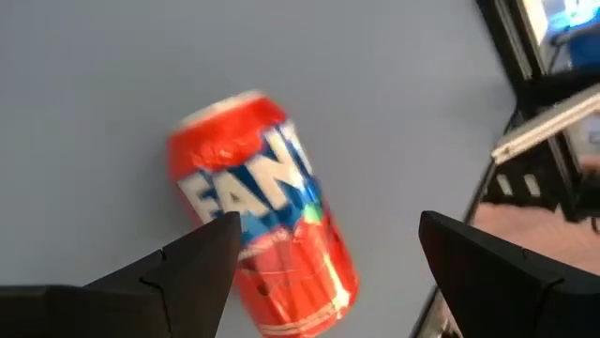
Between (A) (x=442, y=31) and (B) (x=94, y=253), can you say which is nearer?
(B) (x=94, y=253)

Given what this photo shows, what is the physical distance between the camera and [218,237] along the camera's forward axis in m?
0.09

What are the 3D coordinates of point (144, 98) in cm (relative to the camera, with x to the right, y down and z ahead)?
(-8.7, -4.1, 16.7)

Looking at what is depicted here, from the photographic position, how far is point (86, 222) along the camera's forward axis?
152mm

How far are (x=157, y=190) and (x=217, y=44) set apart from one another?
0.10 m

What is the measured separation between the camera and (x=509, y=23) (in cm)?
39.7

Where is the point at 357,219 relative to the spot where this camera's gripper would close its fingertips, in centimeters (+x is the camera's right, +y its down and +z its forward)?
(3.8, 2.1, 15.4)

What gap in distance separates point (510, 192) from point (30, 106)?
0.72 metres

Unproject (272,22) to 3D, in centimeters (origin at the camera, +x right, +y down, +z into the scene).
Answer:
(-2.1, -10.6, 21.2)

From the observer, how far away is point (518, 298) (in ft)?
0.21

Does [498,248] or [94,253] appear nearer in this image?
[498,248]

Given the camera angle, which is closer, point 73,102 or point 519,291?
point 519,291

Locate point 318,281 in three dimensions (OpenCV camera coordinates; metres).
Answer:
(0.008, 0.054, 0.150)

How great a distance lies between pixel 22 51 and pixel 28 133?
0.123ft

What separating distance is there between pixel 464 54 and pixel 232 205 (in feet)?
1.18

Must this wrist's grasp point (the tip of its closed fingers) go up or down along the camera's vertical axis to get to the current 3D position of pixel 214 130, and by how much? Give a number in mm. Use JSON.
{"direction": "up", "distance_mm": 38}

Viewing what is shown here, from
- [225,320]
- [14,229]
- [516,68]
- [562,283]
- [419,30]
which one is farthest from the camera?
[516,68]

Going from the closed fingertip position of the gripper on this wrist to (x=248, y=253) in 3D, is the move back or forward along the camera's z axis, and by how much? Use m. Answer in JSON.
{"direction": "forward", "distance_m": 0.034}

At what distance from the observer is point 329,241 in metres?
0.16

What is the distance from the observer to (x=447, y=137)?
34.5 centimetres

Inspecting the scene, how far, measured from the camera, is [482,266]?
7.4 centimetres

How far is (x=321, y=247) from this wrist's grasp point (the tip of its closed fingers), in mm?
46

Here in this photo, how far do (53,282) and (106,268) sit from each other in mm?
22

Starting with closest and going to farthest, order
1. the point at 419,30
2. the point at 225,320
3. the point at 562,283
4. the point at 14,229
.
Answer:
the point at 562,283, the point at 14,229, the point at 225,320, the point at 419,30

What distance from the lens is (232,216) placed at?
0.10 meters

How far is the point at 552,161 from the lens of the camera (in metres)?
0.51

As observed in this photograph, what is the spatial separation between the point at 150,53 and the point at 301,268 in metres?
0.14
